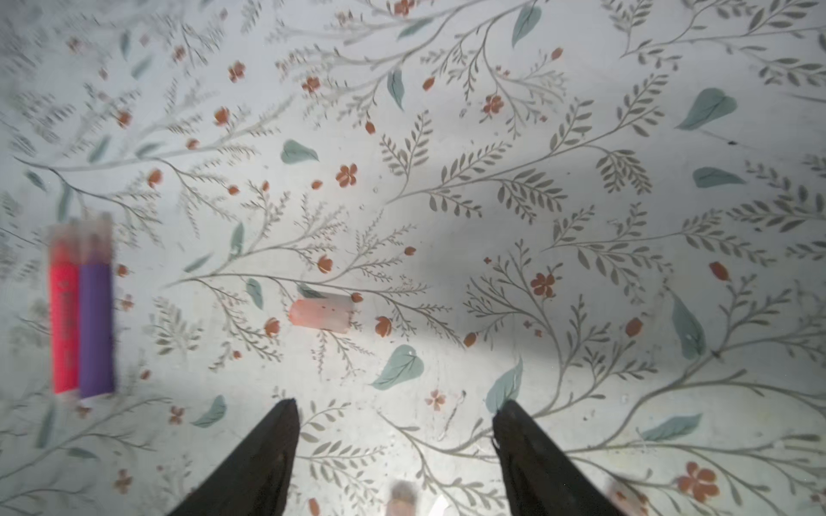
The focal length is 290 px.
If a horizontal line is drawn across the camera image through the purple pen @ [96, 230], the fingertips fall below it.
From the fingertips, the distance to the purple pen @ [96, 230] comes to 289 mm.
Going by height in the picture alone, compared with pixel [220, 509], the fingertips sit higher.
